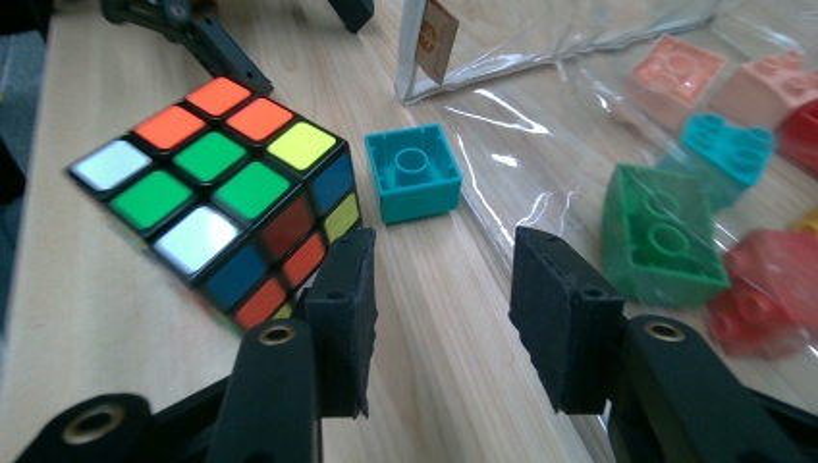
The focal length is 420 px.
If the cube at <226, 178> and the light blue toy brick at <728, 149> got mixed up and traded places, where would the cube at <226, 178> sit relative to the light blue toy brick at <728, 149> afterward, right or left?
right
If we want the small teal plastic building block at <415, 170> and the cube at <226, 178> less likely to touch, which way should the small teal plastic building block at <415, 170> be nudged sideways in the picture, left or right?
right
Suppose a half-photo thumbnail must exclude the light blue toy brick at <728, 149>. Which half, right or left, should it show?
left
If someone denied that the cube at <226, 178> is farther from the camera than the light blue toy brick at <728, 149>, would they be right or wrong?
right
